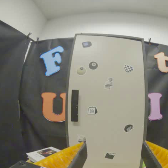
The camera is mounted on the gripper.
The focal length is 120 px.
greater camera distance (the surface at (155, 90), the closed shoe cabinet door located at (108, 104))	the surface at (155, 90)
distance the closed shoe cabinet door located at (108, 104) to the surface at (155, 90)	30.1 inches
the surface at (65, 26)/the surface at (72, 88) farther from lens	the surface at (65, 26)
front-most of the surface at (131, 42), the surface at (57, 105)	the surface at (131, 42)
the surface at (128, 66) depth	20.9 inches
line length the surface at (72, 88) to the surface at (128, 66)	11.3 inches
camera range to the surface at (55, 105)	41.1 inches
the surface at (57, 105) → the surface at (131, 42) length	32.8 inches
